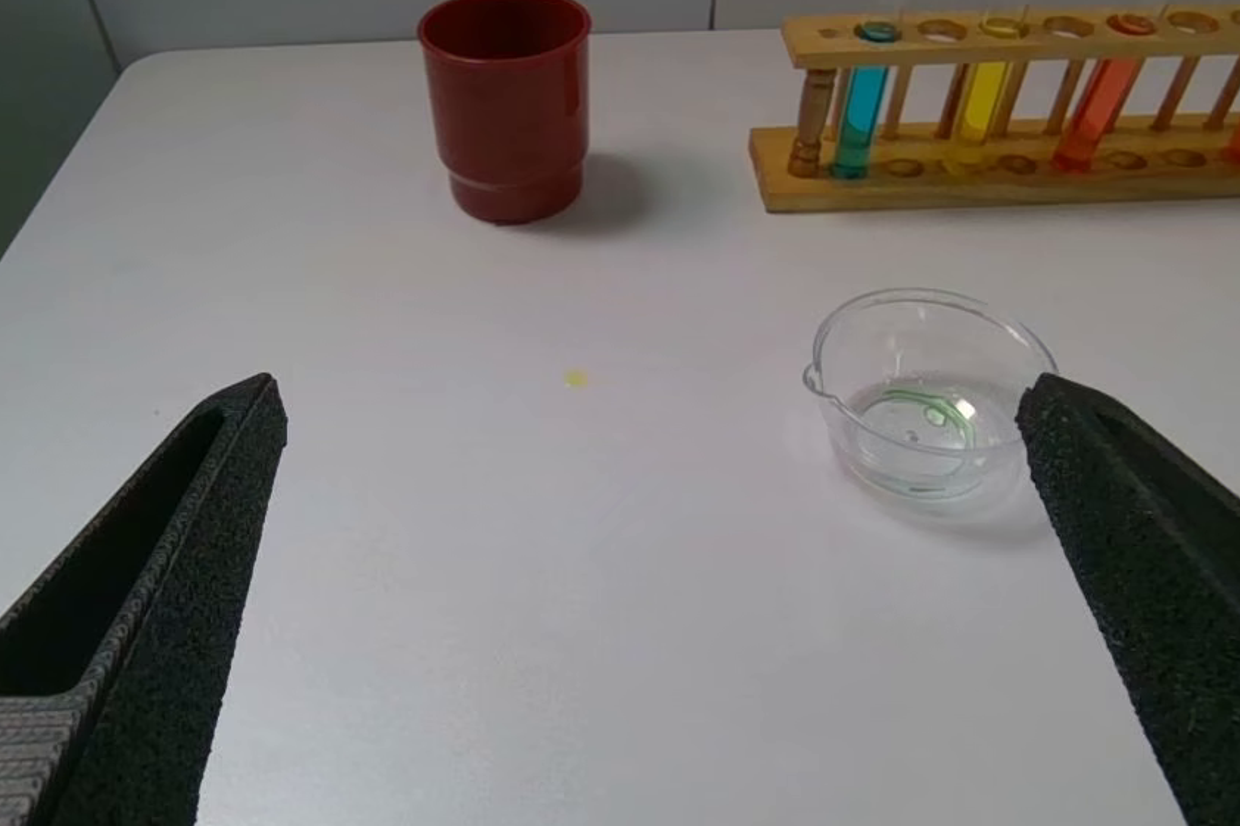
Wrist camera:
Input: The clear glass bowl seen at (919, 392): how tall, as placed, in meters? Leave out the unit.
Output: 0.035
